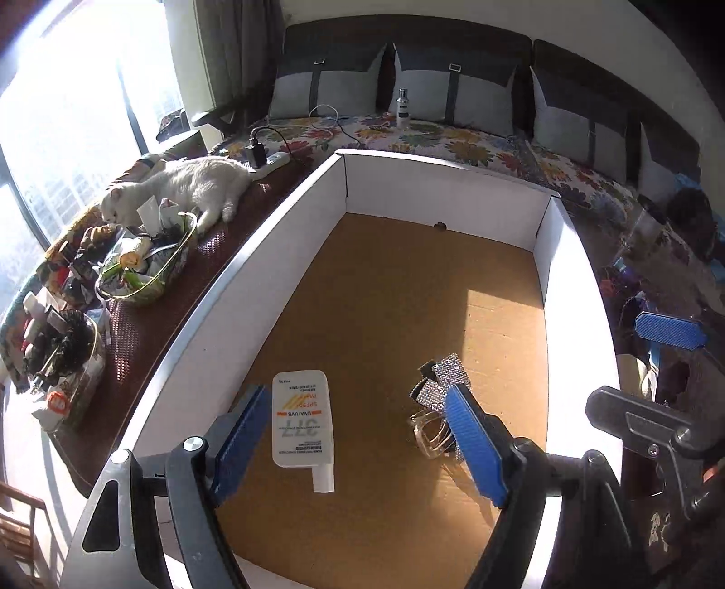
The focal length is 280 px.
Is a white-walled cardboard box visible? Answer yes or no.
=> yes
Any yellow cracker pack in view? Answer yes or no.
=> no
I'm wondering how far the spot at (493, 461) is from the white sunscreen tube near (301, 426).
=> 16.9cm
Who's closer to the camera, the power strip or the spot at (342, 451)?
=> the spot at (342, 451)
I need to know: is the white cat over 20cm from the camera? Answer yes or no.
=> yes
